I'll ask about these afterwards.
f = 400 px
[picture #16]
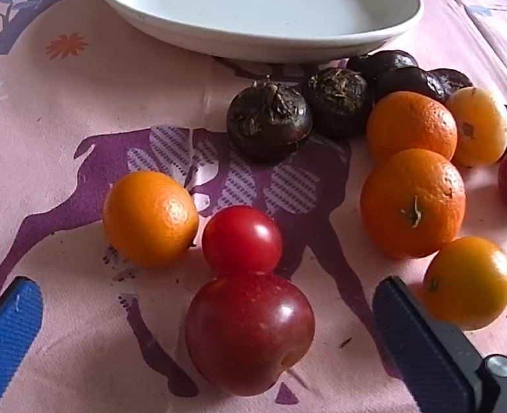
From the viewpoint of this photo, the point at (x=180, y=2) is 281 millimeters away.
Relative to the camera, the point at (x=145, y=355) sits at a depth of 134 millimeters.
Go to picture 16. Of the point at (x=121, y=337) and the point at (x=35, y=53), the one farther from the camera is the point at (x=35, y=53).
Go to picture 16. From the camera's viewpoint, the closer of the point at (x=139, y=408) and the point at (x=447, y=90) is the point at (x=139, y=408).
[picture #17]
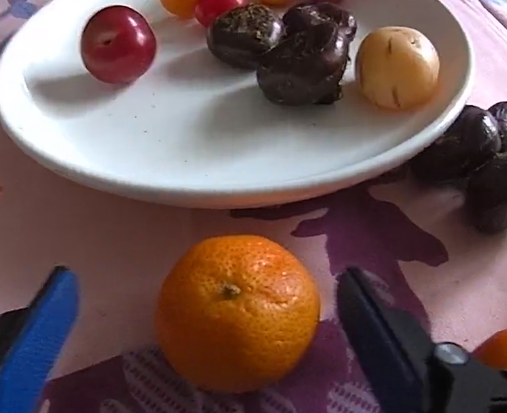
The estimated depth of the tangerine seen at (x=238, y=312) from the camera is 97 millimeters.
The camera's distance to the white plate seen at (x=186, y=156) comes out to 164 millimeters.
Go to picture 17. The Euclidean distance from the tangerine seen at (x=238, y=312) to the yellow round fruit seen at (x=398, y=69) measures 122 millimeters.
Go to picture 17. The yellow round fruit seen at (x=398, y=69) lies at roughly 157 millimeters from the camera.
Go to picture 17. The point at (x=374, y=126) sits 172 millimeters from the camera.
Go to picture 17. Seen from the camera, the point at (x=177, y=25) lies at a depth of 235 millimeters.
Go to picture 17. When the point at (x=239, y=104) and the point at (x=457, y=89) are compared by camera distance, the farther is the point at (x=239, y=104).
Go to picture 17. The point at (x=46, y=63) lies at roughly 200 millimeters from the camera.
